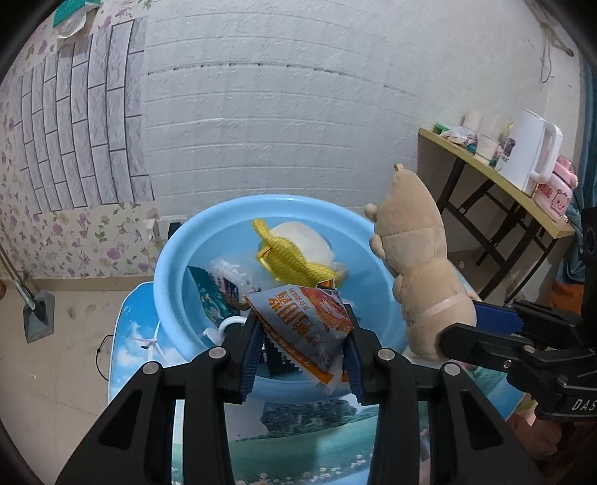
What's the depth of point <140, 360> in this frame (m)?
0.191 meters
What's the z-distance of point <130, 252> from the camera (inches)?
28.2 inches
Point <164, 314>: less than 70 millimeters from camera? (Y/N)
N
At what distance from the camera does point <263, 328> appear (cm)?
10.3 centimeters
